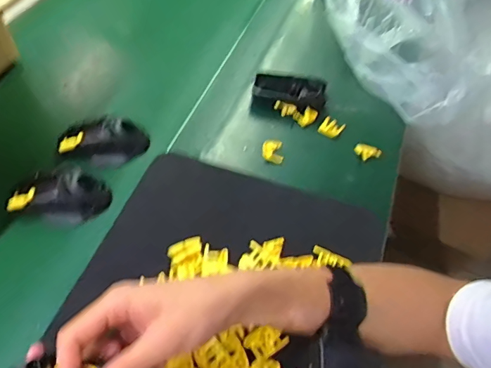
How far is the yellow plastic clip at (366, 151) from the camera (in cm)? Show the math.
Edges: (353, 148), (379, 156)
True size ~ 3.7 cm
Size in the image = sqrt((379 - 353)**2 + (156 - 148)**2) = 27 px
Focal length ~ 430 px
Depth = focal length * true size / size in the image = 430 * 3.7 / 27 = 58.9 cm
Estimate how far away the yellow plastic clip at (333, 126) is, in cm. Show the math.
Edges: (321, 123), (341, 133)
True size ~ 3.2 cm
Size in the image = sqrt((341 - 321)**2 + (133 - 123)**2) = 22 px
Depth = focal length * true size / size in the image = 430 * 3.2 / 22 = 62.5 cm
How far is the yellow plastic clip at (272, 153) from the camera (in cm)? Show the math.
Edges: (273, 139), (273, 164)
True size ~ 3.3 cm
Size in the image = 164 - 139 = 25 px
Depth = focal length * true size / size in the image = 430 * 3.3 / 25 = 56.8 cm
